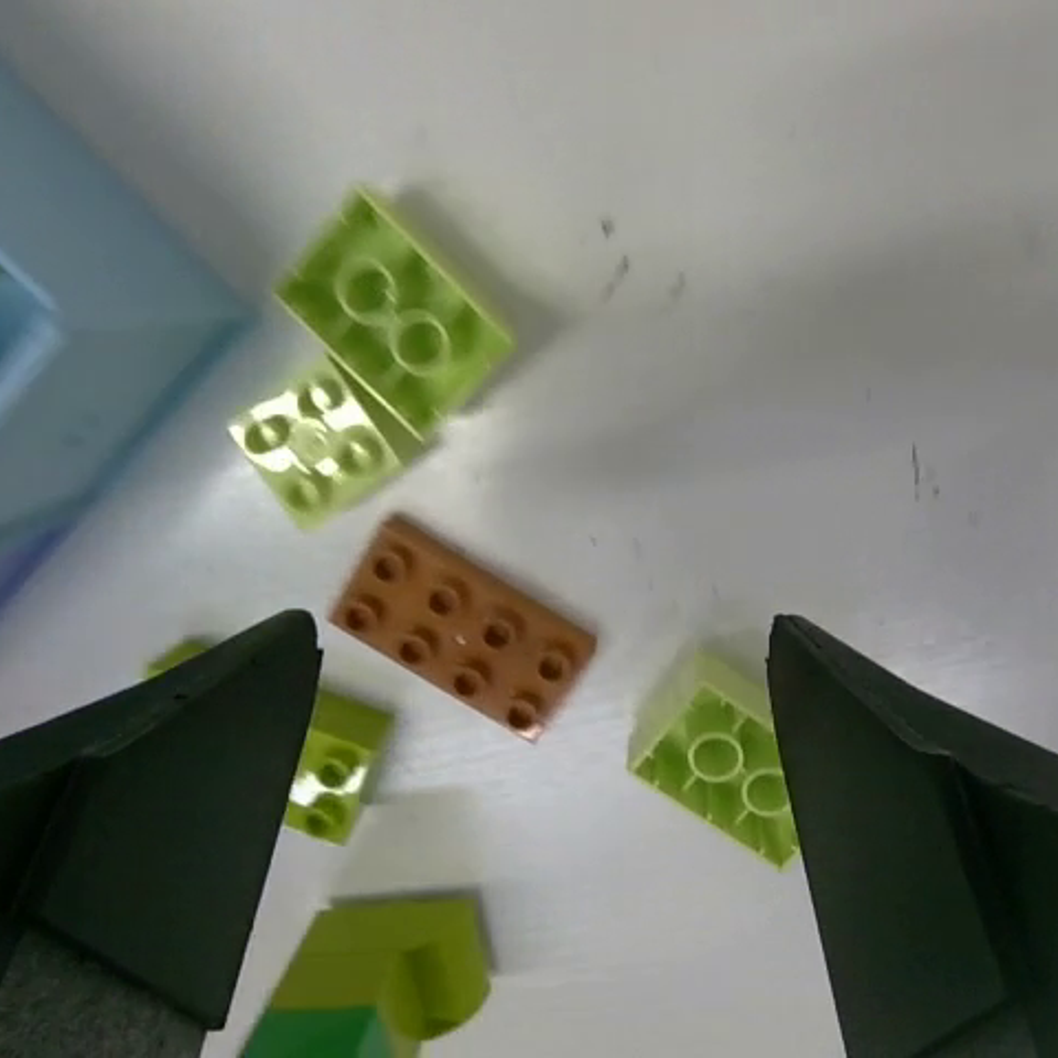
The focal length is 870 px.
To grasp the orange brick, the gripper must open about 33 mm.
Based on the photo, the length of the orange brick is estimated at 63 mm.
The orange brick has a depth from the camera of 221 mm.
